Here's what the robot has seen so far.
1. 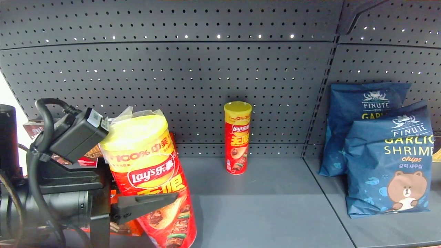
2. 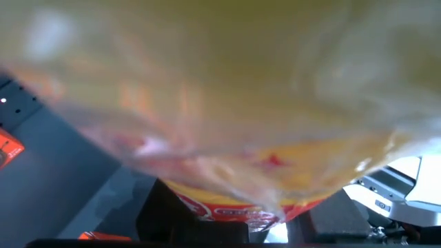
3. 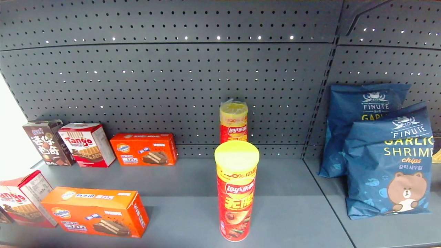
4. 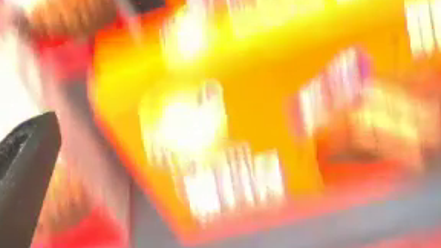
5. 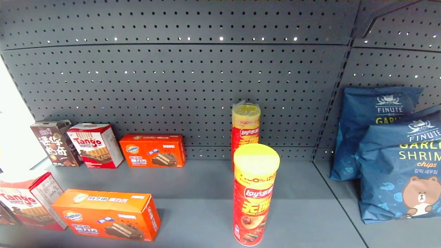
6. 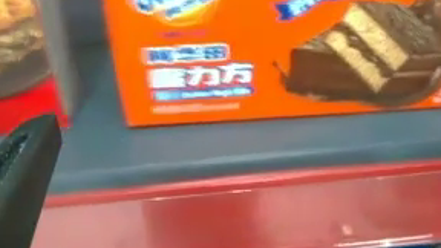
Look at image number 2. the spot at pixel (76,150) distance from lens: 289 millimetres
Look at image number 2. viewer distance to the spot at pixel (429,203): 338 millimetres
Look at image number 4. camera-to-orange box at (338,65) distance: 198 millimetres
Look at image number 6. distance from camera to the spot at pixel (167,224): 224 millimetres
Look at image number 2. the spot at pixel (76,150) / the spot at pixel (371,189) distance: 438 millimetres
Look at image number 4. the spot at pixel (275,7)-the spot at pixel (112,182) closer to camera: the spot at pixel (275,7)
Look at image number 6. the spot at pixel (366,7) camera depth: 227 millimetres
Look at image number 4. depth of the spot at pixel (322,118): 215 millimetres
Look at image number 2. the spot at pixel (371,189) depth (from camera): 365 millimetres
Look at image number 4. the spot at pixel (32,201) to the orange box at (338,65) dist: 130 millimetres
